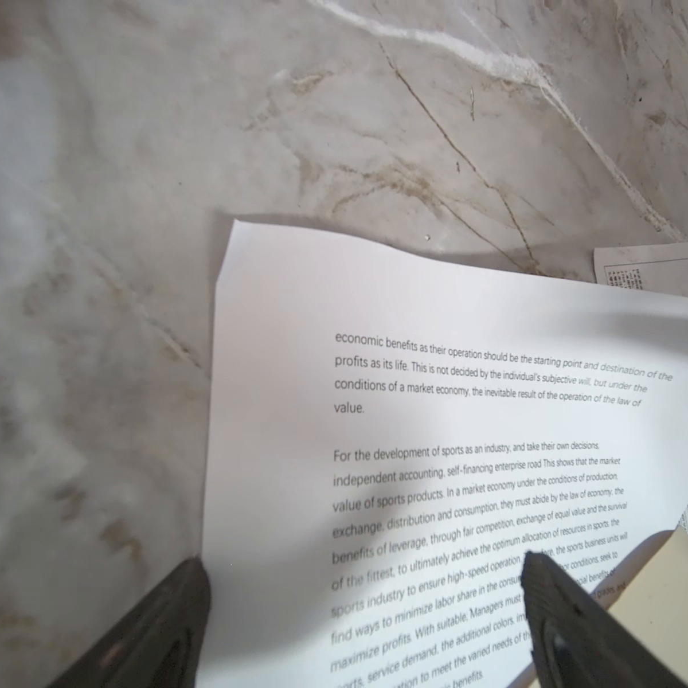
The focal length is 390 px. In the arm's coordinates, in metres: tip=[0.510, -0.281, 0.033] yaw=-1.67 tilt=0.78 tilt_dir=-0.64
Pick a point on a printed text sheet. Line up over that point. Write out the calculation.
Printed text sheet: pixel (414, 299)
Going straight down, the gripper lands at: (325, 559)
Error right in the image ≈ 0.031 m
Error up in the image ≈ 0.077 m
Image right, in the arm's axes = (cos(yaw), sin(yaw)) = (cos(-1.67), sin(-1.67)) = (-0.099, -0.995)
Image up, in the arm's axes = (-sin(yaw), cos(yaw)) = (0.995, -0.099)
Move = error right × image right + error up × image up = 0.031 × (-0.099, -0.995) + 0.077 × (0.995, -0.099) = (0.074, -0.038) m
Goal = tip + move = (0.510, -0.281) + (0.074, -0.038) = (0.584, -0.319) m
Distance to move = √(0.074² + (-0.038)²) = 0.083 m
Lined up before moving (within 0.02 m)? 0.083 ≥ 0.02, so no
